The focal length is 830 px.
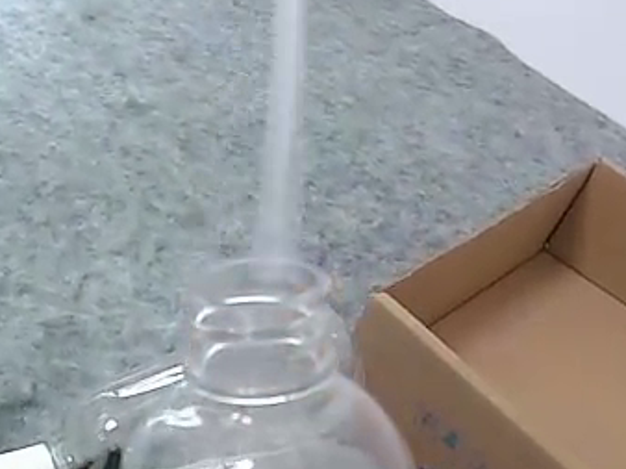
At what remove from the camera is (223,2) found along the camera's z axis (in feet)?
1.595

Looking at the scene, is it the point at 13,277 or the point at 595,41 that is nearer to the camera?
the point at 13,277

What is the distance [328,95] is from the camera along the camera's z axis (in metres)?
0.445

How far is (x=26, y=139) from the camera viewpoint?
0.357 meters

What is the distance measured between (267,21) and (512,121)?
0.479ft

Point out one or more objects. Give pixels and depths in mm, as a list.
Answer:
- box (610, 408): 326 mm
- tube (278, 91): 436 mm

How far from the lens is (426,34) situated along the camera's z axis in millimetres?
518

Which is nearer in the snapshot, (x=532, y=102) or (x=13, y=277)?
(x=13, y=277)

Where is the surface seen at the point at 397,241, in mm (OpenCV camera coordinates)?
(37, 4, 374)

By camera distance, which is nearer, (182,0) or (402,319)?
(402,319)

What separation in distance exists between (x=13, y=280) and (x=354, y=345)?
127 mm

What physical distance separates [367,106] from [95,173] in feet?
0.516

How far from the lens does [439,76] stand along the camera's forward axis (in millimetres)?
486

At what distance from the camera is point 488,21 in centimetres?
53.4

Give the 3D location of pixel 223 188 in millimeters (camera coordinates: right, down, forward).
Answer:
(-40, -20, 369)

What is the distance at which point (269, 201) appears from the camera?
37.1cm

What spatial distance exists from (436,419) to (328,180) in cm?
14.9

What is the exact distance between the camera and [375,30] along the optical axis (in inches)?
19.90
